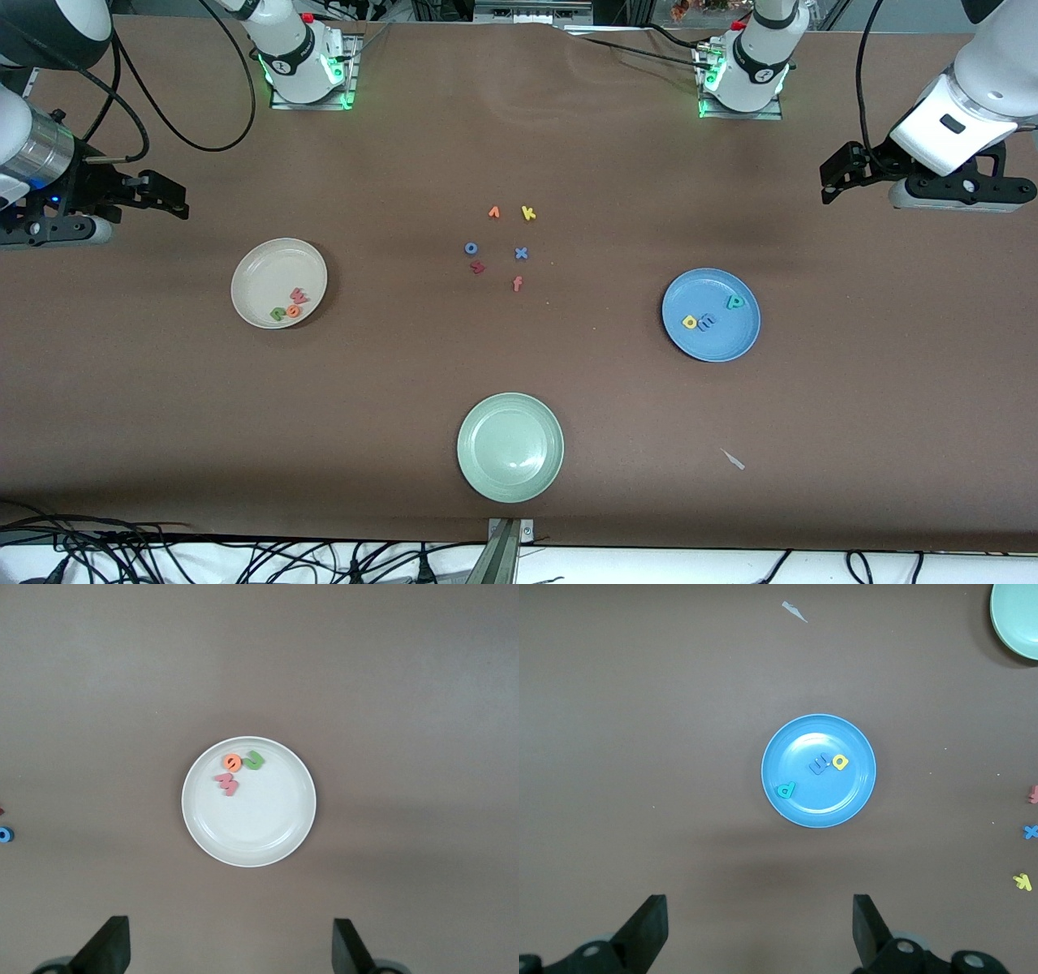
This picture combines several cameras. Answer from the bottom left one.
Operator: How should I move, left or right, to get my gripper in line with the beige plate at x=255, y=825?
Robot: right
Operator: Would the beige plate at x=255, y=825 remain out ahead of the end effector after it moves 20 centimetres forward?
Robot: yes
